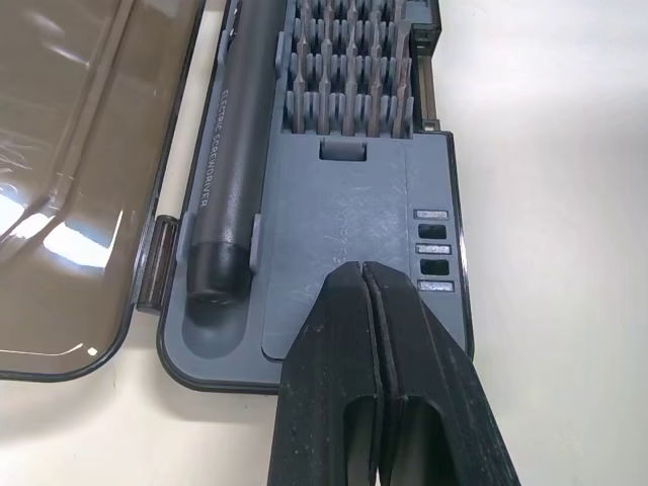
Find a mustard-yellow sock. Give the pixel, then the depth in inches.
no mustard-yellow sock in this image
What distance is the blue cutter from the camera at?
blue cutter not found
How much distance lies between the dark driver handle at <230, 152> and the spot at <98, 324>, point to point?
2.3 in
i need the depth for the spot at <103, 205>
4.5 in
